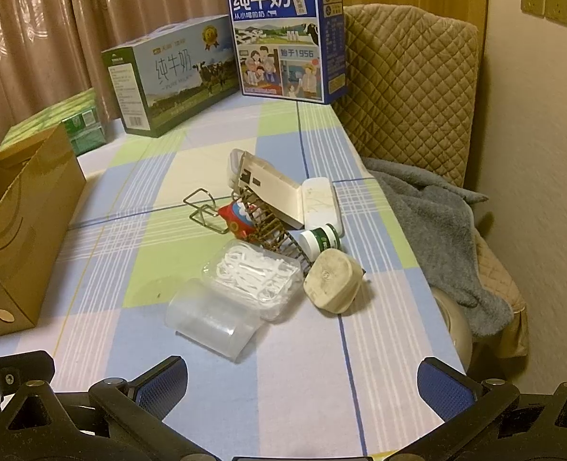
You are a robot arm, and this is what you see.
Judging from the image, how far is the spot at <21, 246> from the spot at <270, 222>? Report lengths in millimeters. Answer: about 305 millimeters
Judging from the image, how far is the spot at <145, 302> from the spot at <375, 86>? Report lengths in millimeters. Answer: about 692 millimeters
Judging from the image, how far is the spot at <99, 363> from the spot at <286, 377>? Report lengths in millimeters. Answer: about 185 millimeters
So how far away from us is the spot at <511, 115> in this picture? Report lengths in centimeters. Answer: about 73.4 centimeters
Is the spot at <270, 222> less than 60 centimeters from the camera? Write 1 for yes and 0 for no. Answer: 1
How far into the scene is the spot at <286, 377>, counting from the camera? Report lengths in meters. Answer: about 0.270 meters
